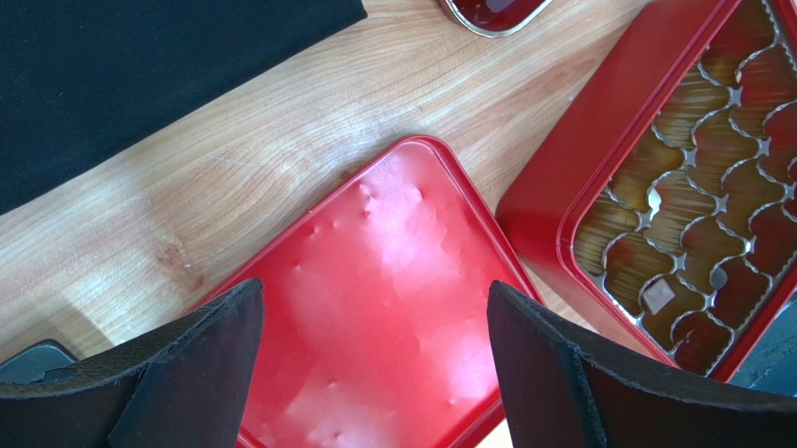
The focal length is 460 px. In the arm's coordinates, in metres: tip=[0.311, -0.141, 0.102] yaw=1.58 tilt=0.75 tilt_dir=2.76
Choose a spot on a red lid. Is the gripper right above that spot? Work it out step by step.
Red lid: pixel (372, 407)
Spot straight below the gripper: (315, 240)
Error right in the picture ≈ 0.034 m
Error up in the picture ≈ -0.104 m
Picture right, in the arm's axes = (cos(yaw), sin(yaw)) = (cos(1.58), sin(1.58)) = (-0.009, 1.000)
Picture up, in the arm's axes = (-sin(yaw), cos(yaw)) = (-1.000, -0.009)
Move = error right × picture right + error up × picture up = 0.034 × (-0.009, 1.000) + (-0.104) × (-1.000, -0.009) = (0.104, 0.035) m
New position = tip + move = (0.311, -0.141) + (0.104, 0.035) = (0.415, -0.106) m
Length of the move = √(0.104² + 0.035²) = 0.110 m
Lined up (within 0.02 m)? 0.110 ≥ 0.02, so no
